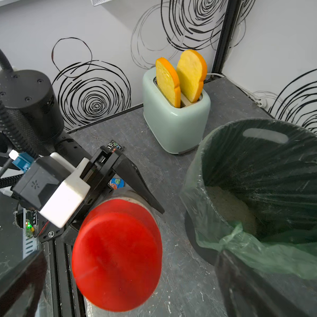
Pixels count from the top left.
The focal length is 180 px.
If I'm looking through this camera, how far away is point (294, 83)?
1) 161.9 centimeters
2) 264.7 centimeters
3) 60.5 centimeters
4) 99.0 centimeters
3

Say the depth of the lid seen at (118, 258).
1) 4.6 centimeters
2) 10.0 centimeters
2

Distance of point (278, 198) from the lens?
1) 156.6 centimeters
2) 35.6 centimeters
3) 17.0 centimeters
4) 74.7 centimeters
2

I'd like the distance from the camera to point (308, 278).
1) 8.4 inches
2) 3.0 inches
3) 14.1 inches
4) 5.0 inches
1

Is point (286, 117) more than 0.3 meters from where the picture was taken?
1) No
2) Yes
2

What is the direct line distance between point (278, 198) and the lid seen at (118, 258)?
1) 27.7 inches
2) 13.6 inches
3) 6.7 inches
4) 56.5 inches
2

